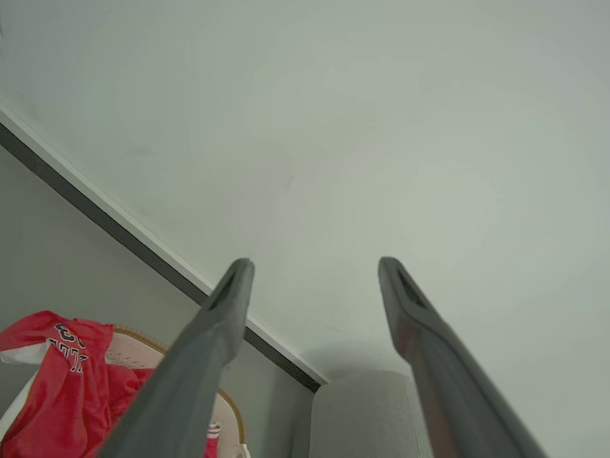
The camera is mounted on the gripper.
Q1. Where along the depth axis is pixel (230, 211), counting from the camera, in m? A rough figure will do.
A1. 0.63

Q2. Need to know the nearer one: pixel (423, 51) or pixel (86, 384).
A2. pixel (86, 384)

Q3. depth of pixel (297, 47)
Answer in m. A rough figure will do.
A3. 0.48

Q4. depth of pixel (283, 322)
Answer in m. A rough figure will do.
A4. 0.78

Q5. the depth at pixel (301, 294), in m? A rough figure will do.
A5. 0.73

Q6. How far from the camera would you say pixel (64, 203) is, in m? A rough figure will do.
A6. 0.62

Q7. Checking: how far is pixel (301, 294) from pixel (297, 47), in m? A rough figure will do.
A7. 0.49

